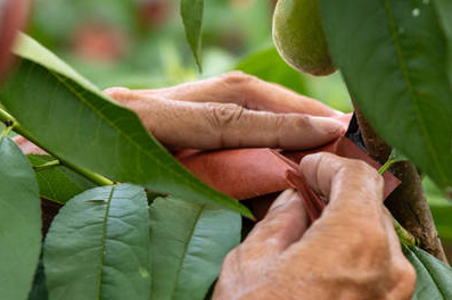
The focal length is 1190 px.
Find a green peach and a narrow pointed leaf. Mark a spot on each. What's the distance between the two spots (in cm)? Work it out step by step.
Green peach: pixel (302, 27), depth ≈ 49.3 cm
Narrow pointed leaf: pixel (93, 128), depth ≈ 45.8 cm
Offset in the image plane ≈ 9.1 cm
Depth offset = 49.3 - 45.8 = 3.5 cm
Total distance = √(offset in the image plane² + depth offset²) = √(9.1² + 3.5²) = 9.7 cm
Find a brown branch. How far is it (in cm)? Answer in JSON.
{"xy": [405, 173], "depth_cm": 50.7}
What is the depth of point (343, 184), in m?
0.470
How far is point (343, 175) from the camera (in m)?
0.475
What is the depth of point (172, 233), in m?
0.475
